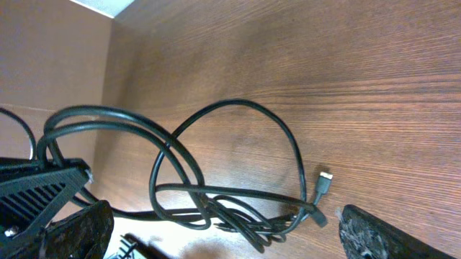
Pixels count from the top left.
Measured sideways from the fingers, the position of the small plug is 11.8 cm right.
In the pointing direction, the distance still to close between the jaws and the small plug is 16.7 cm.
